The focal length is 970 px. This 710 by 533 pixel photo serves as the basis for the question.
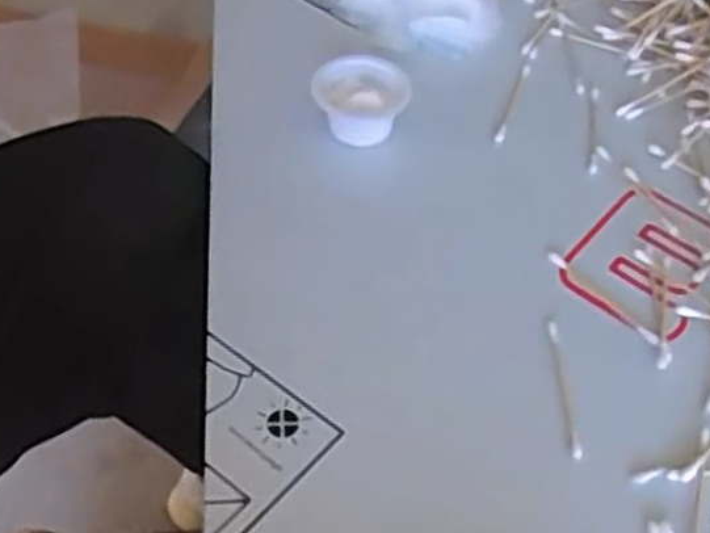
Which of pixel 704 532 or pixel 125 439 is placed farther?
pixel 125 439

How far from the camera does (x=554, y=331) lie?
1.508 feet

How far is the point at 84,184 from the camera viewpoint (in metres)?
0.553

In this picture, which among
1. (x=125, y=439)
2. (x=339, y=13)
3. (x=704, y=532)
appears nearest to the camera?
(x=704, y=532)

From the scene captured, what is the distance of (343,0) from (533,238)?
0.213 meters

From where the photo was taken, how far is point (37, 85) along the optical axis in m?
1.081

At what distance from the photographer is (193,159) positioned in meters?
0.533

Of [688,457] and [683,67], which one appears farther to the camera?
[683,67]

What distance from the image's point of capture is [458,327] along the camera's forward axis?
18.49 inches

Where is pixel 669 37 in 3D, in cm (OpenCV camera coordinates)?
(19.5, -14.2, 58.2)

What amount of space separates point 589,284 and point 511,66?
0.542ft

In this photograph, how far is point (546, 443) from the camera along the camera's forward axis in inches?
16.66

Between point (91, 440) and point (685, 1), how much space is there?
0.638 m

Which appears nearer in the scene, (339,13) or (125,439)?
(339,13)

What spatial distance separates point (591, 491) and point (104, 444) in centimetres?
60.1

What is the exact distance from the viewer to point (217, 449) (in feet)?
1.384

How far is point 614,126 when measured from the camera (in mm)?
556

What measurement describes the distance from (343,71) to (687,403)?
257 millimetres

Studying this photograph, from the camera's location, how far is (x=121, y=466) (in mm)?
906

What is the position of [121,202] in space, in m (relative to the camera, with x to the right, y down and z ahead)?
(-0.130, -0.036, 0.554)

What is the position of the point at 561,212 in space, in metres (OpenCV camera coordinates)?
(0.111, -0.029, 0.510)

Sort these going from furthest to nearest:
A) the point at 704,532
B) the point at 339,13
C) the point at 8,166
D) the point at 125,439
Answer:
the point at 125,439 > the point at 339,13 > the point at 8,166 > the point at 704,532

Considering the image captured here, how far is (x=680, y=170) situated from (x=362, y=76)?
0.185m
